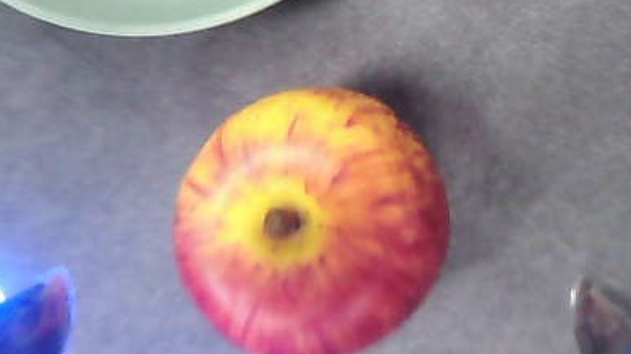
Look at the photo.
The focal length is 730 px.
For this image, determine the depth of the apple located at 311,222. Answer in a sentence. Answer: The apple located at 311,222 appears at a camera distance of 6.7 in.
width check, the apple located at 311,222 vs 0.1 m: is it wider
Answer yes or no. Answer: no
